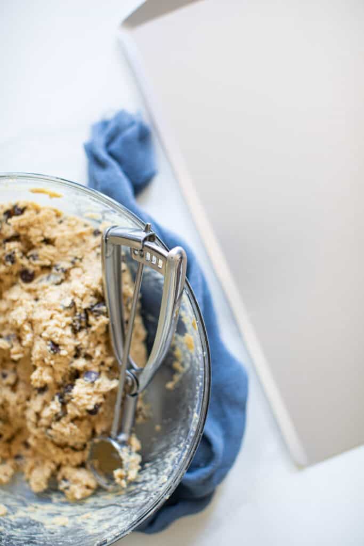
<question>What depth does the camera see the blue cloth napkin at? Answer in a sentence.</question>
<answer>The estimated depth of the blue cloth napkin from the camera is 61.2 centimetres.</answer>
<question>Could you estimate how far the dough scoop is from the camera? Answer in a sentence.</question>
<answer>The dough scoop has a depth from the camera of 58.0 centimetres.</answer>
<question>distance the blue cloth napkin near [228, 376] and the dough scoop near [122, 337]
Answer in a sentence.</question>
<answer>The real-world distance between the blue cloth napkin near [228, 376] and the dough scoop near [122, 337] is approximately 9.6 centimetres.</answer>
